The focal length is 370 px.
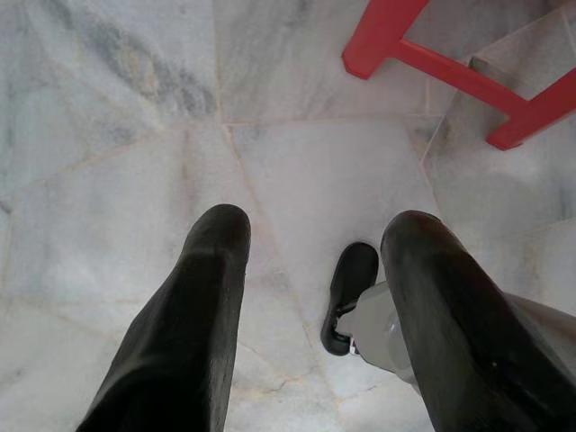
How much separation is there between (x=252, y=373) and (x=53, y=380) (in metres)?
0.369

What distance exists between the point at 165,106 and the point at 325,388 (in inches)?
22.81

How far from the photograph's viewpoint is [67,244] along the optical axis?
26.06 inches

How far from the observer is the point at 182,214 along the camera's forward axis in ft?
2.143

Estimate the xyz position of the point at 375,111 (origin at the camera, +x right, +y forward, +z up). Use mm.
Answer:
(149, 641, 185)

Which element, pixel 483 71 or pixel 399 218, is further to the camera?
pixel 483 71

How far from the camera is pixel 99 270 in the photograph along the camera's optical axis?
0.660 m

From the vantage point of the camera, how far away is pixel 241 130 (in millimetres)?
647

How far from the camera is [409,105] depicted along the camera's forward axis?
0.640m

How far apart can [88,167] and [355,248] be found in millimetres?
501

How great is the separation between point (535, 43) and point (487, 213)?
0.313m

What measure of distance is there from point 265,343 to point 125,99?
1.662 feet

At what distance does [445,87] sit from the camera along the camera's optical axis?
63.9cm

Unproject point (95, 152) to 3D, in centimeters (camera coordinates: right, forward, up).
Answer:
(-35.5, 65.7, 11.6)

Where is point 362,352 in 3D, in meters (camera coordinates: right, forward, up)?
(0.071, 0.361, -0.135)

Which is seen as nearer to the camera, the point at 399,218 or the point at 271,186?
the point at 399,218

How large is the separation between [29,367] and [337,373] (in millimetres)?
565

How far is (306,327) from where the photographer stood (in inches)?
25.46

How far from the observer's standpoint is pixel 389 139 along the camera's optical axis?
641 millimetres

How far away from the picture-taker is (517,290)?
648 mm

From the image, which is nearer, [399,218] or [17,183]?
[399,218]
